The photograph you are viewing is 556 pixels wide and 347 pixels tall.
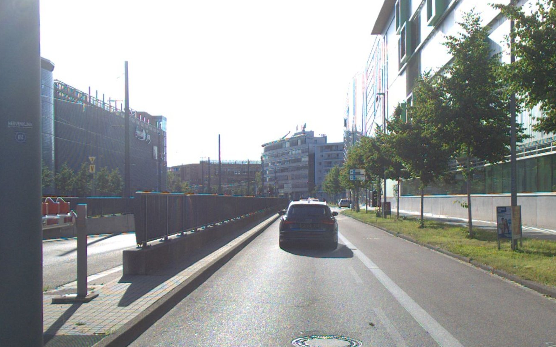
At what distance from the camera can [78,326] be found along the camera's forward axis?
25.0 ft

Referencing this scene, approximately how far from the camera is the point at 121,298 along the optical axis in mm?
9565

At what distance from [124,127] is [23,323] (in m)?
39.7

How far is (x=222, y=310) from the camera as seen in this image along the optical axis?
9341mm

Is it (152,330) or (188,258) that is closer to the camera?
(152,330)

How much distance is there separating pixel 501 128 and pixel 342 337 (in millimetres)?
16592

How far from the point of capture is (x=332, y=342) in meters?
7.35

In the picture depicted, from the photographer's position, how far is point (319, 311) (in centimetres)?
918

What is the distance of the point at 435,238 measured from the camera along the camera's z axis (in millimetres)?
22843

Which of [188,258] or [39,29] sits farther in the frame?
[188,258]

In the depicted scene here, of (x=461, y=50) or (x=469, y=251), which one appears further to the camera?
(x=461, y=50)

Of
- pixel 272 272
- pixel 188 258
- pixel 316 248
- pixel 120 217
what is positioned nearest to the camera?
pixel 272 272

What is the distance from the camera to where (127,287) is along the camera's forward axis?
417 inches

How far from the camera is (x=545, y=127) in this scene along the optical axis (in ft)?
48.4

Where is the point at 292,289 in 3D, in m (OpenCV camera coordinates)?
(0.24, 1.86, 11.42)

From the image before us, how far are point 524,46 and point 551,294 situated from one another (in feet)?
17.1

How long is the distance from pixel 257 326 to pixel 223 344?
0.99m

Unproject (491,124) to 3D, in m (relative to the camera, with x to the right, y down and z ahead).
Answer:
(7.02, -1.55, 22.15)

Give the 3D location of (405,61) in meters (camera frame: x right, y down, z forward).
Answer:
(13.17, -11.06, 70.47)

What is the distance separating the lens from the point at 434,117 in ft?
74.5

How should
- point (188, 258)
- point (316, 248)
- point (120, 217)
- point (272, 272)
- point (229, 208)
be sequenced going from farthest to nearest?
point (120, 217), point (229, 208), point (316, 248), point (188, 258), point (272, 272)

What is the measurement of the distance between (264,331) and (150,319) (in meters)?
1.46

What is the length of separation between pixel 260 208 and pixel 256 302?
37.4m
